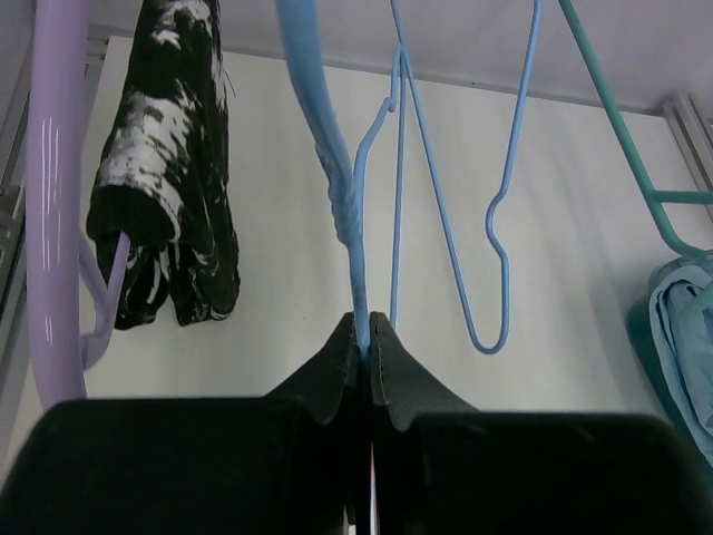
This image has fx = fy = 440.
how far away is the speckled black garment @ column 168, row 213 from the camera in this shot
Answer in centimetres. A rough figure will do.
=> about 19 centimetres
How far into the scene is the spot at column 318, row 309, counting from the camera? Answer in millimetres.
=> about 509 millimetres
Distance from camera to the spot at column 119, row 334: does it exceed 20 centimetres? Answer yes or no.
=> yes
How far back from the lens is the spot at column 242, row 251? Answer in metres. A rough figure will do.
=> about 0.52 metres
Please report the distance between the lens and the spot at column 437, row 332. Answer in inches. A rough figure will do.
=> about 21 inches
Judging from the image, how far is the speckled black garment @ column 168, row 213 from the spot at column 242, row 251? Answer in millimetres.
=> about 329 millimetres
